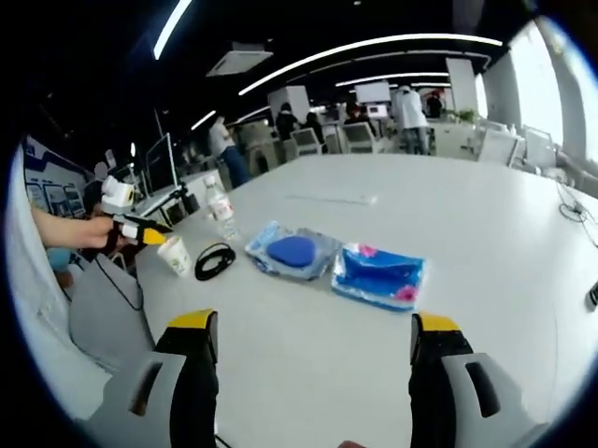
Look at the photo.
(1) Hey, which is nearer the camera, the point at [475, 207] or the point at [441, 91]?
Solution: The point at [475, 207]
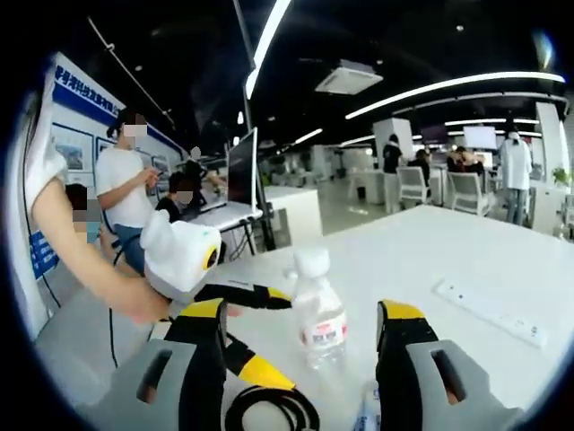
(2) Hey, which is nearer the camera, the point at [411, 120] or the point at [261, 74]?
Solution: The point at [261, 74]
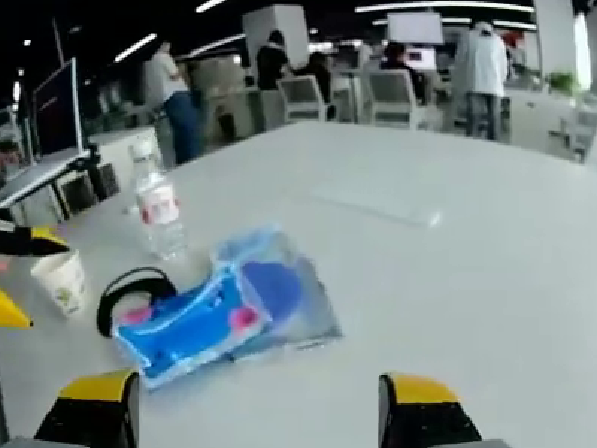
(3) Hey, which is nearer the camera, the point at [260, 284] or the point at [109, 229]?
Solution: The point at [260, 284]
